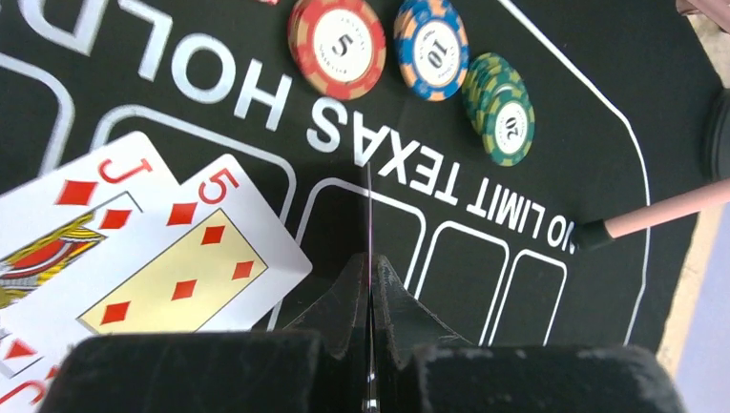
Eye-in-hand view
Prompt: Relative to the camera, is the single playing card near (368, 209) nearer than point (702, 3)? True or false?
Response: True

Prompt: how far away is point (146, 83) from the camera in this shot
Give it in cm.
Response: 13.8 cm

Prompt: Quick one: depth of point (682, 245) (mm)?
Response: 446 mm

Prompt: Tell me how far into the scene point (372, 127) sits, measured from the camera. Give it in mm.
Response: 191 mm

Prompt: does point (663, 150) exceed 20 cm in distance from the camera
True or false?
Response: True

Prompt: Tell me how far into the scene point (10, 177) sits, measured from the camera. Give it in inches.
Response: 4.8 in

